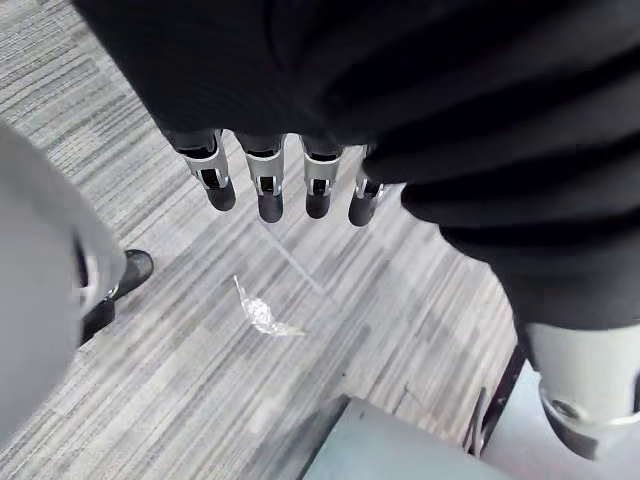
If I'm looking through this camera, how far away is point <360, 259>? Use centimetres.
77.3
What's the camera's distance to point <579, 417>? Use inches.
9.1
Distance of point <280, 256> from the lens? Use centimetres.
67.0
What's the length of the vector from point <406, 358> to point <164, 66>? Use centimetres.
88.3
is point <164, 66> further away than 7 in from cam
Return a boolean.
false
